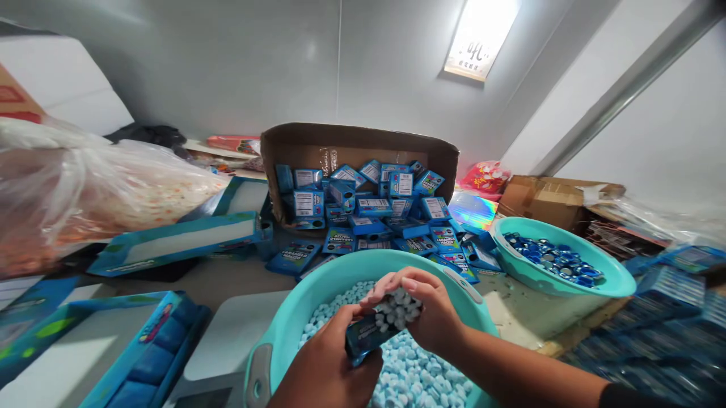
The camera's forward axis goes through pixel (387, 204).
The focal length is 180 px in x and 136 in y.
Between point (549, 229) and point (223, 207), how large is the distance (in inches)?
37.62

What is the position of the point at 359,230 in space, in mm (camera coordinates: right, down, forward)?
(-72, 90, 463)

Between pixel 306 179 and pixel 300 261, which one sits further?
pixel 306 179

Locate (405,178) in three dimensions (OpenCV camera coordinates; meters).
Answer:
(0.056, -0.107, 0.563)

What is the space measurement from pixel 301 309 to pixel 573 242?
0.765m

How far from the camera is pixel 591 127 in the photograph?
3.875ft

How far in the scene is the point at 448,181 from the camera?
58.5 cm

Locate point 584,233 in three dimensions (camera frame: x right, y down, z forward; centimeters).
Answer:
(132.6, 26.1, 119.9)

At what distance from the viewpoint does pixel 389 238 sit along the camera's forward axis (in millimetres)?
493

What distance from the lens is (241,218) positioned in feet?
1.278

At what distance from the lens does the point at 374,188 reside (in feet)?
2.075

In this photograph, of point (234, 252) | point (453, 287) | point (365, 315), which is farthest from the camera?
point (234, 252)

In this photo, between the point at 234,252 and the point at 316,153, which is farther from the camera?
the point at 316,153

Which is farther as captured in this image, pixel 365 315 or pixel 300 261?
pixel 300 261

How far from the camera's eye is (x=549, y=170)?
1.537 meters

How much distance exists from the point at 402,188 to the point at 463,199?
46.3 cm

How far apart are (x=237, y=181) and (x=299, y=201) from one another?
0.160 m

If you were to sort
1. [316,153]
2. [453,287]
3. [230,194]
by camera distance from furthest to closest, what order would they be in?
[316,153], [230,194], [453,287]

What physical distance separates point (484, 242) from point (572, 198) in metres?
1.103

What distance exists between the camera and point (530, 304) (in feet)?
1.384

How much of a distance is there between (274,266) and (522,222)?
74.6 centimetres

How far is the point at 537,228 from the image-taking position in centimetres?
60.8

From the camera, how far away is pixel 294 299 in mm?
259
